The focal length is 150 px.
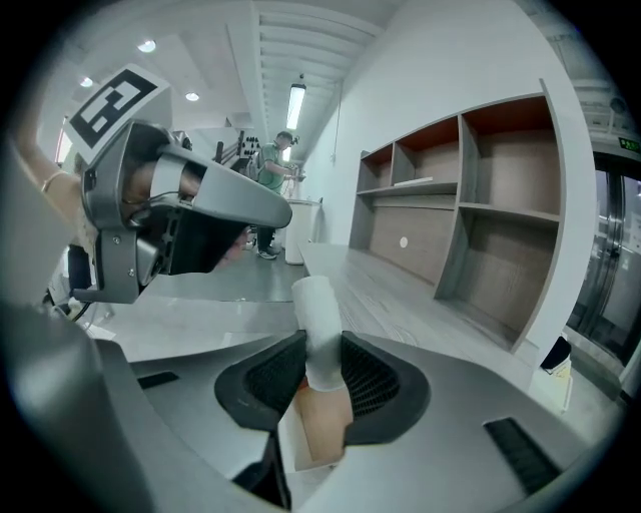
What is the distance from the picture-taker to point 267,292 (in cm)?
110.8

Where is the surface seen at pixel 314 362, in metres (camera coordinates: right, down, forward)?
(-0.006, 0.081, 0.104)

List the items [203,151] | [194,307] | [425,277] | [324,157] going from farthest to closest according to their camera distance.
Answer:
[203,151] → [324,157] → [194,307] → [425,277]

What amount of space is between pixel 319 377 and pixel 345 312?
0.20 metres

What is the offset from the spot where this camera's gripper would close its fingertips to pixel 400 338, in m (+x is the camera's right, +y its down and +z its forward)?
(0.141, 0.086, 0.121)

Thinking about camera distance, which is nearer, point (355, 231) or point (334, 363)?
point (334, 363)

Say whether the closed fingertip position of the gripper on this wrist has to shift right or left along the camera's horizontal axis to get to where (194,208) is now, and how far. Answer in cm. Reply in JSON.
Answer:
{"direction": "left", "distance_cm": 7.1}

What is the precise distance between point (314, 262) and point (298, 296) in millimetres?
465

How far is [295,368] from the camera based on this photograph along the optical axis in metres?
0.09

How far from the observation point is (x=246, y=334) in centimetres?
97.8

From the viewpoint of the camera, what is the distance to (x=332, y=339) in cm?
10.7

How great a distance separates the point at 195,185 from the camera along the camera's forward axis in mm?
74

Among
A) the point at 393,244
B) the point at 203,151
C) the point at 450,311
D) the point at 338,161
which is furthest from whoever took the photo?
the point at 203,151

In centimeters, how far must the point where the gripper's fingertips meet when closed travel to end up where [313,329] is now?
0.3

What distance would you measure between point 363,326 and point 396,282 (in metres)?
0.28

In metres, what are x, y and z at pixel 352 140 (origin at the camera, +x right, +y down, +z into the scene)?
(0.265, -1.055, 1.150)

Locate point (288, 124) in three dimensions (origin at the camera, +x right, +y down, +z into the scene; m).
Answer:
(-0.577, -2.280, 2.064)

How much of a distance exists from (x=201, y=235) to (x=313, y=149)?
132.82 inches

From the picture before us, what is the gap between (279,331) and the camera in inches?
41.64

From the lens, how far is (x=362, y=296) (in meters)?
0.36

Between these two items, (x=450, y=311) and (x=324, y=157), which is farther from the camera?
(x=324, y=157)

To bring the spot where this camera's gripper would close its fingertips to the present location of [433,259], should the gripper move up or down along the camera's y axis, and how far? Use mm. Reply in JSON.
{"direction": "up", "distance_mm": 48}

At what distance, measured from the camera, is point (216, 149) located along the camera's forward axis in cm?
298.8

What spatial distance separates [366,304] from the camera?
32.8cm

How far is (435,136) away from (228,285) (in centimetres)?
151.7

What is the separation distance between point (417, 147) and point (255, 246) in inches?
90.58

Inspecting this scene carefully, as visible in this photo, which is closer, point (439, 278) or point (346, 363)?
point (346, 363)
